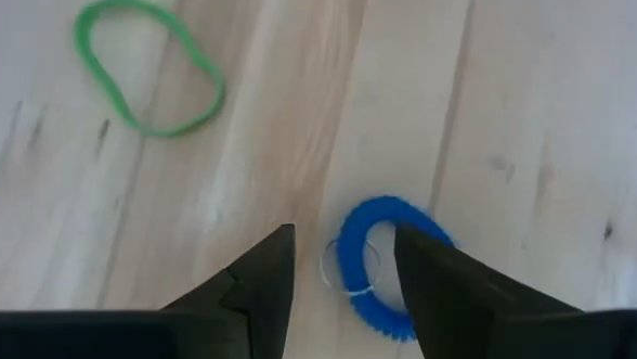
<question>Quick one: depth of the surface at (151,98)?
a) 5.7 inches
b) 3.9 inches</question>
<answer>a) 5.7 inches</answer>
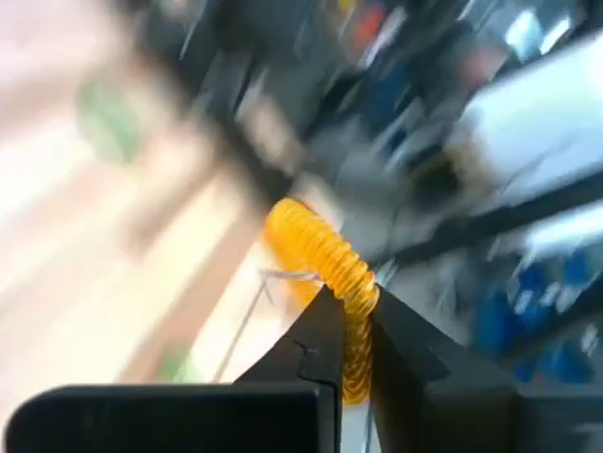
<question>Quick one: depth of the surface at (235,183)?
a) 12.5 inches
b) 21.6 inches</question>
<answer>b) 21.6 inches</answer>
